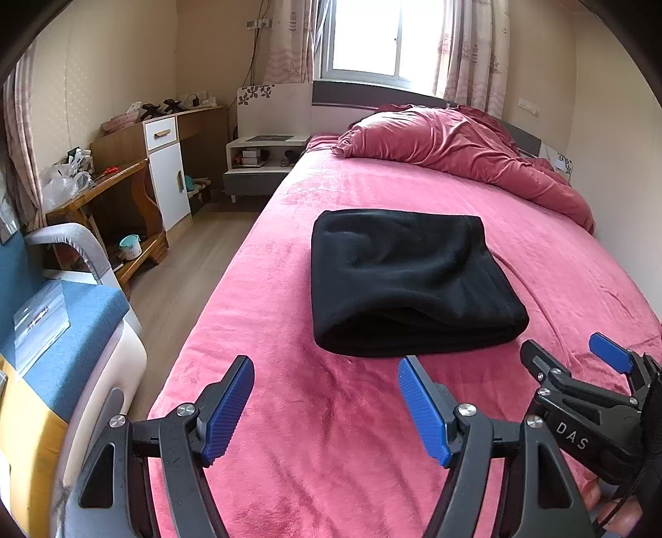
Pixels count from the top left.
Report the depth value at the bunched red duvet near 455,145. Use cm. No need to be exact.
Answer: 90 cm
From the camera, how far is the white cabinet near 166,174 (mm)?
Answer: 1083 mm
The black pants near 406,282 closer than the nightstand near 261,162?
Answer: Yep
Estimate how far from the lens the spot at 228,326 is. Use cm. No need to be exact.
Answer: 31 cm
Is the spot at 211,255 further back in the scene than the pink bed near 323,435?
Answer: Yep
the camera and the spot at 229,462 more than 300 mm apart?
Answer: Nope
